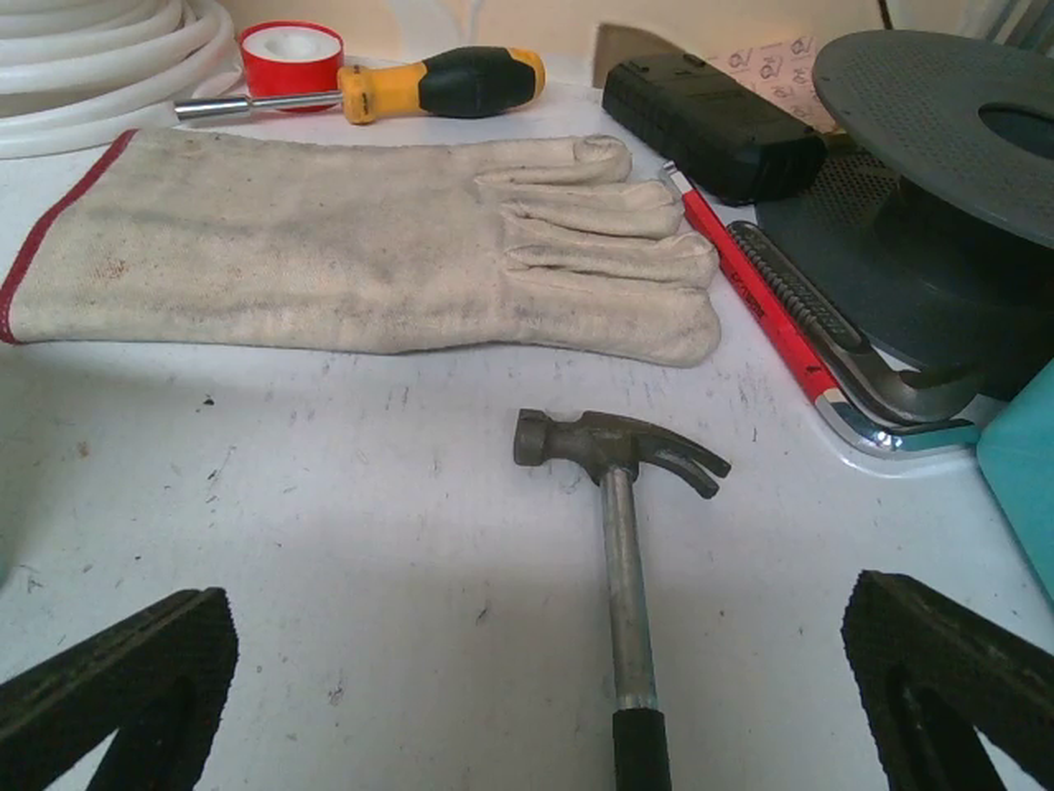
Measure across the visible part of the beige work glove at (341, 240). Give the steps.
True size ~ 24.2 cm
Endpoints: (46, 230), (716, 253)
Apparent size = sqrt((716 - 46)**2 + (253 - 230)**2) = 670 px
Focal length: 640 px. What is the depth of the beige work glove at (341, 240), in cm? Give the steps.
Depth = focal length * true size / apparent size = 640 * 24.2 / 670 = 23.1 cm
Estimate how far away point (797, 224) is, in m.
0.302
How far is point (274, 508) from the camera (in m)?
0.180
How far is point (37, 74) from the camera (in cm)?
25.7
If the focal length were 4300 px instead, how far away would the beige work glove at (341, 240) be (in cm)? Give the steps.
Depth = focal length * true size / apparent size = 4300 * 24.2 / 670 = 155.3 cm
